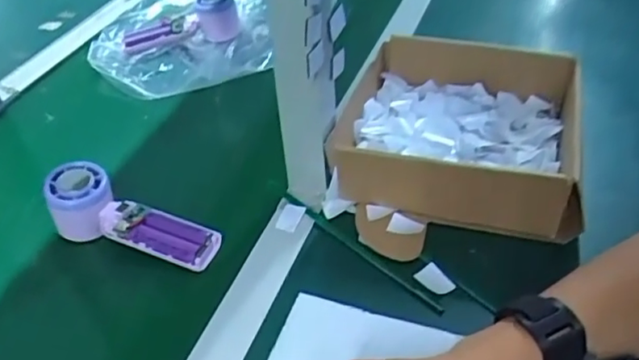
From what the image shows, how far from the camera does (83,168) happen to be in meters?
0.546

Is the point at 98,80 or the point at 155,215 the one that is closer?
the point at 155,215

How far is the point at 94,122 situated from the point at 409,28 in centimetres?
51.8

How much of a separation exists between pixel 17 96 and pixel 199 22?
25.0cm

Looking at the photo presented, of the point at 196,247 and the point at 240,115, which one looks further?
the point at 240,115

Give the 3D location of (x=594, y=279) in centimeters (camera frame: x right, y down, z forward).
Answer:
(19.7, 7.1, 42.7)

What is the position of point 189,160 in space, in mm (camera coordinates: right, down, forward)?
(-171, -26, 783)

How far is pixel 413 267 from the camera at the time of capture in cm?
51.1

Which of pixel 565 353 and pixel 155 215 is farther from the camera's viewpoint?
pixel 155 215

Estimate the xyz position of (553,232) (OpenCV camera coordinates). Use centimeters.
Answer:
(20.3, 4.6, 51.7)

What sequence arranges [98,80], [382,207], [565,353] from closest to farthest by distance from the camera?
[565,353], [382,207], [98,80]

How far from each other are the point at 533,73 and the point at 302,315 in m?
0.392

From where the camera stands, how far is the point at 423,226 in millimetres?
539

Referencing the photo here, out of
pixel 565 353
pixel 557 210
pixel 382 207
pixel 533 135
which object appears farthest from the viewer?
pixel 533 135

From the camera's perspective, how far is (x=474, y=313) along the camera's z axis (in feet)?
1.515

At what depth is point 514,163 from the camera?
595 millimetres

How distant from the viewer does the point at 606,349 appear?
40.2cm

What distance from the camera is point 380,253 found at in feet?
1.722

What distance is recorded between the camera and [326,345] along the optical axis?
0.449 metres

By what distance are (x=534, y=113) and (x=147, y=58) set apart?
0.484 meters

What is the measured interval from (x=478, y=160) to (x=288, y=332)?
0.863ft

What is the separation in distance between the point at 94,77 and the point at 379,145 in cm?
39.2

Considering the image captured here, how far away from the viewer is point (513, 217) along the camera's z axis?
0.516 m
